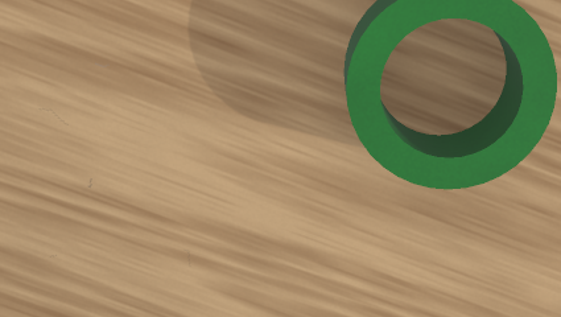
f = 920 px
**Compute the depth of the spot at pixel (419, 56) in camera coordinates. No need to be exact. Don't use digits.**
Nine inches

**Compute the depth of the spot at pixel (12, 102) in camera coordinates. No need to be exact. Don't use digits.**
Nine inches

**Compute the depth of the spot at pixel (57, 46) in camera coordinates. No need to be exact. Don't use digits.**
Nine inches

**Compute the depth of the spot at pixel (147, 56) in camera coordinates. No need to be exact. Don't use digits.**
Nine inches

**Compute the depth of the spot at pixel (347, 38) in camera coordinates. No need to be exact. Don't use digits.**
Nine inches

**Compute the depth of the spot at pixel (326, 49) in camera coordinates. No need to be exact. Don't use digits.**
Nine inches

**Let me know the depth of the spot at pixel (141, 49). No need to be exact. Don't use digits.**
Nine inches

